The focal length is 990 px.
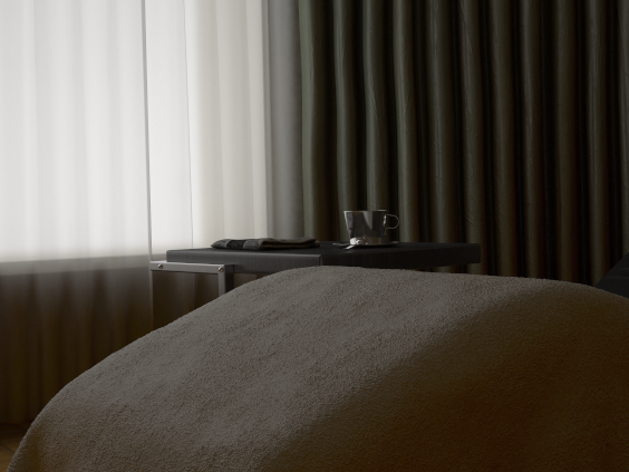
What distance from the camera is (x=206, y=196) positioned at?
301cm

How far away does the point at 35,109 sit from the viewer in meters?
2.70

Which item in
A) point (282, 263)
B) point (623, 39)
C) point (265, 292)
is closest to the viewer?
point (265, 292)

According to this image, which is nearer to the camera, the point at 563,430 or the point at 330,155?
the point at 563,430

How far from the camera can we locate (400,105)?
3017 millimetres

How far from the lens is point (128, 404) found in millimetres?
1261

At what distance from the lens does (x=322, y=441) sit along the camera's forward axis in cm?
100

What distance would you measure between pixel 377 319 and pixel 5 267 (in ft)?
5.61

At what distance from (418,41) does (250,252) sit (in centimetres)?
130

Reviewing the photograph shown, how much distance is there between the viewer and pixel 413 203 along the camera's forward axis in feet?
9.85

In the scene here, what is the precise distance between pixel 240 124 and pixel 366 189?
45 centimetres

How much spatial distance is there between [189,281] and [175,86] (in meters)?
0.59

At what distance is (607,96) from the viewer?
3005 mm

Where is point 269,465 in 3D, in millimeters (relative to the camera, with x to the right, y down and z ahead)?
(-45, 228, 985)

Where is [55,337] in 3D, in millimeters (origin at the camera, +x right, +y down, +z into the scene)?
(-719, 281, 2717)

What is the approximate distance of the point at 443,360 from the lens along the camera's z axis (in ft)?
3.59

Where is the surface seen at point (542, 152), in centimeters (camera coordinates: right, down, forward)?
(71, -26, 308)

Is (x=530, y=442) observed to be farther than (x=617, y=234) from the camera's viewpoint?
No

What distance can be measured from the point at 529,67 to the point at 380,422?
2.15 m

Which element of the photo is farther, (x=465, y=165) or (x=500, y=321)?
(x=465, y=165)

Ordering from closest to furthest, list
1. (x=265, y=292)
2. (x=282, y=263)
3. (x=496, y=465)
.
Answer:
(x=496, y=465)
(x=265, y=292)
(x=282, y=263)

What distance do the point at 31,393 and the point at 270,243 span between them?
3.27ft

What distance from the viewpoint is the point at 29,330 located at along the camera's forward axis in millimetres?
2713
